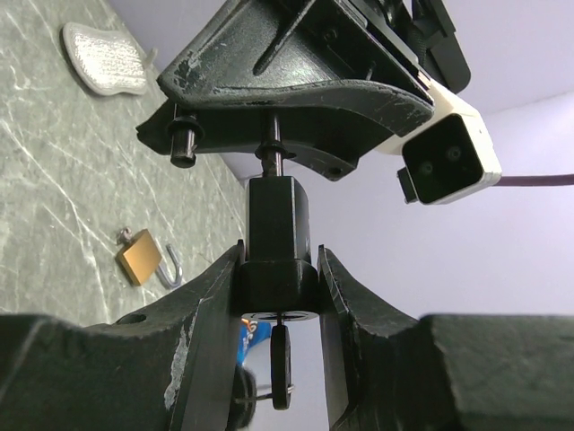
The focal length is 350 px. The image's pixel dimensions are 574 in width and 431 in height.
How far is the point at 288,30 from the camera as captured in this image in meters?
0.144

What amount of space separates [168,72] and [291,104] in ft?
0.161

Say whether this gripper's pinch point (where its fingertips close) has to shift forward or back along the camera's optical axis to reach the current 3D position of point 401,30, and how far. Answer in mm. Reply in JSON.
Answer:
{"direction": "forward", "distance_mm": 78}

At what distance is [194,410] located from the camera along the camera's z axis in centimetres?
7.6

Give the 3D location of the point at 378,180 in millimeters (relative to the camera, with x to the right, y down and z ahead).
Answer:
(208, -80, 868)

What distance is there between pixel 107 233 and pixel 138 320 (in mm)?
413

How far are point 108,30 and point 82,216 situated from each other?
308mm

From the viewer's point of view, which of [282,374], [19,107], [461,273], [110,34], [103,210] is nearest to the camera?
[282,374]

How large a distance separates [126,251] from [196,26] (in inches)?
16.28

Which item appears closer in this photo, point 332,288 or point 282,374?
point 332,288

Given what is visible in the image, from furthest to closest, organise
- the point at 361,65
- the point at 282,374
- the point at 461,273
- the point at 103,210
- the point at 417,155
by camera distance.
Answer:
1. the point at 461,273
2. the point at 103,210
3. the point at 417,155
4. the point at 361,65
5. the point at 282,374

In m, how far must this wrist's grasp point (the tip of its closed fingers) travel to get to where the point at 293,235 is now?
0.031

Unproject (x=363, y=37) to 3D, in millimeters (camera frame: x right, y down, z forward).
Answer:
(31, -77, 153)

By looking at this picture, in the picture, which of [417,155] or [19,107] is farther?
[19,107]

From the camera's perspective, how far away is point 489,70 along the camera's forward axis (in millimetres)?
736

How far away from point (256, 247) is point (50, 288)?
0.328 metres

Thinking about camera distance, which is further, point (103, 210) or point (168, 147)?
point (103, 210)

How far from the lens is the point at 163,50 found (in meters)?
0.639

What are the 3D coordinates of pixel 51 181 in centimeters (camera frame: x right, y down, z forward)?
(-25.9, -3.4, 37.4)

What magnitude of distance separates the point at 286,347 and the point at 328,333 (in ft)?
0.116

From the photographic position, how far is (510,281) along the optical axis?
66.8 centimetres

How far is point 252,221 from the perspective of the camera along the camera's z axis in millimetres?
124

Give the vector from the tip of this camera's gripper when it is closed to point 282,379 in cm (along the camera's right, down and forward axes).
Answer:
(0.1, 3.9, -2.7)

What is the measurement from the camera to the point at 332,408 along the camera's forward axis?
0.303 feet

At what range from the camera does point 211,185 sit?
760 millimetres

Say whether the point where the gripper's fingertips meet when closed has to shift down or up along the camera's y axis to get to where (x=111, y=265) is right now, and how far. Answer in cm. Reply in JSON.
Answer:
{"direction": "down", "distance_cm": 4.5}

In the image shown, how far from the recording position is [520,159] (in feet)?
2.601
